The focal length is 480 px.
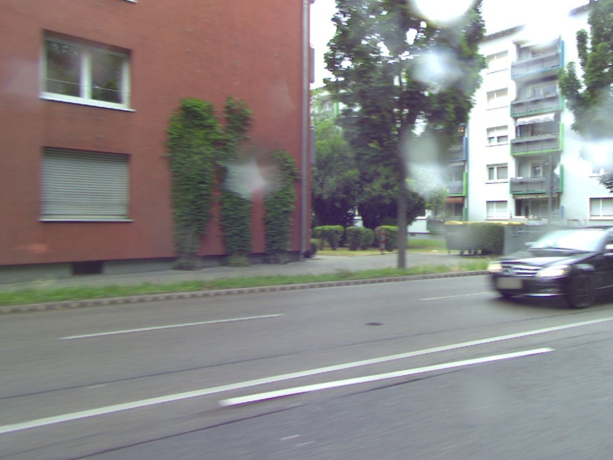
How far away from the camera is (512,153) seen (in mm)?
34651

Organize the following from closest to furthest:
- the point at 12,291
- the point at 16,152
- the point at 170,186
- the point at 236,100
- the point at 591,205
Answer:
the point at 12,291 < the point at 16,152 < the point at 170,186 < the point at 236,100 < the point at 591,205

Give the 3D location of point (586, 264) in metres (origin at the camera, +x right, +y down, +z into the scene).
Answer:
(5.06, 0.60, 8.29)

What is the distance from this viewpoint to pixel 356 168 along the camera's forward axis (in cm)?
2585

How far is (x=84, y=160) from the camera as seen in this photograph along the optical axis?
1260 centimetres

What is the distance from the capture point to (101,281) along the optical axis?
10.4m

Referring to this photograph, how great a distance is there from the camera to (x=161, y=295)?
983 centimetres

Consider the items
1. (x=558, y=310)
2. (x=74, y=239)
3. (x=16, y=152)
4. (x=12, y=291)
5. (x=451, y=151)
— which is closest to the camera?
(x=558, y=310)

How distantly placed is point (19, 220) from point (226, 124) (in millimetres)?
5822

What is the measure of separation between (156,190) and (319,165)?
49.2ft

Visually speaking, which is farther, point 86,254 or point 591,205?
point 591,205

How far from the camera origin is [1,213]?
11359 mm

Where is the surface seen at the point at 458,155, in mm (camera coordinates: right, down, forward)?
(12328, -5830, 37951)

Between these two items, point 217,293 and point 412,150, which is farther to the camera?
point 412,150

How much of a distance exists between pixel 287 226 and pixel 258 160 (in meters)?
2.32

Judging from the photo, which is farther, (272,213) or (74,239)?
(272,213)

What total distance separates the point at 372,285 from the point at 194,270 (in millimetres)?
5006

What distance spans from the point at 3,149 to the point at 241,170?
5870 millimetres

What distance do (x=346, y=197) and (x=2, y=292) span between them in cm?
1866

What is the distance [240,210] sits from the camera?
14.7 meters

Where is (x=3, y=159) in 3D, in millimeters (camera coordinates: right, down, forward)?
(-6659, -1509, 11304)

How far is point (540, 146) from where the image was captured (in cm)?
3257

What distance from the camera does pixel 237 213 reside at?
576 inches
